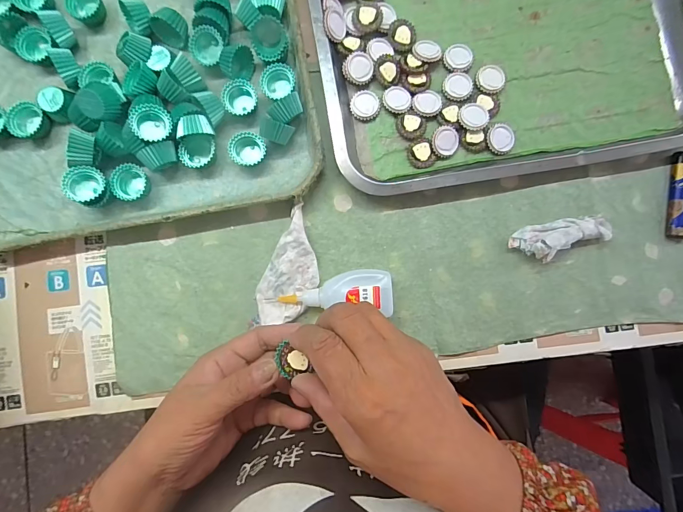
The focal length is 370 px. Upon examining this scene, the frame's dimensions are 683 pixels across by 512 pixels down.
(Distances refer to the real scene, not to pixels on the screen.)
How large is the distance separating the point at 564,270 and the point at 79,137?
1.466ft

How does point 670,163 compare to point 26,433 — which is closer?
point 670,163

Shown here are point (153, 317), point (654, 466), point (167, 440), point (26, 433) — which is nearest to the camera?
point (167, 440)

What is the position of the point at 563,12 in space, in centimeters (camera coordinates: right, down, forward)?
(21.7, -23.9, 35.9)

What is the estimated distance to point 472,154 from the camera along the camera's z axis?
348 mm

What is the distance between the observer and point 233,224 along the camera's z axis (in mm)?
347

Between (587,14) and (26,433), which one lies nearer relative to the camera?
(587,14)

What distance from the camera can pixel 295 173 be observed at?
34.3cm

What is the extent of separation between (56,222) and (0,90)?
0.467 ft

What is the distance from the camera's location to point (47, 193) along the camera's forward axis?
34.5cm

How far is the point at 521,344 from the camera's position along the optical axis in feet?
1.133

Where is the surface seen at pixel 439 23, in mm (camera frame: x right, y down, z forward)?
(96, -228, 358)

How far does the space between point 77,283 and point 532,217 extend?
43.3 centimetres

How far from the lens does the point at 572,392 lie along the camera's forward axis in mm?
1134

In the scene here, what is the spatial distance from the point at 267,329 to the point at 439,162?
0.722 feet

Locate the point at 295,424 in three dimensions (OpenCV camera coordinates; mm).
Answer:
(-36, 133, 289)

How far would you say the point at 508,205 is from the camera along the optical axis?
1.148ft

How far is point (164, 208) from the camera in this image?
341mm

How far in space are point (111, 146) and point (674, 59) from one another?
52.4 centimetres

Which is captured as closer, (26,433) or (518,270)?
(518,270)

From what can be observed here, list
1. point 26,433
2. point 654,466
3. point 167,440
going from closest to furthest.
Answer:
1. point 167,440
2. point 654,466
3. point 26,433

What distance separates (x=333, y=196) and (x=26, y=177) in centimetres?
28.9

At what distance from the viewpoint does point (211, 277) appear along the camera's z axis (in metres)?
0.344
